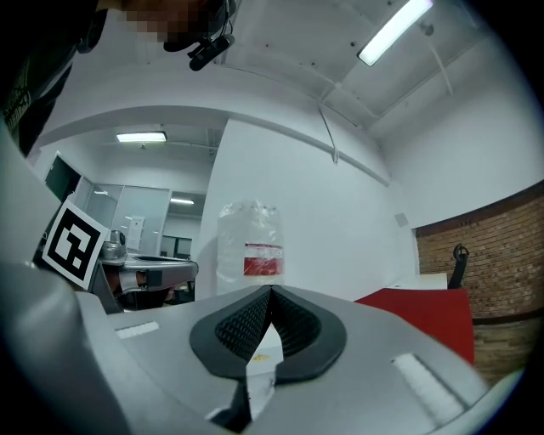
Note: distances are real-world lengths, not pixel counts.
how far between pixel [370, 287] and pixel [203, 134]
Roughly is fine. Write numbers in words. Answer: two hundred eighty-eight centimetres
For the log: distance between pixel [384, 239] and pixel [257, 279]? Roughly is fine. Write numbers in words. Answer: one hundred thirty-nine centimetres
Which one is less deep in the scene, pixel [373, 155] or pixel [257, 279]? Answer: pixel [257, 279]
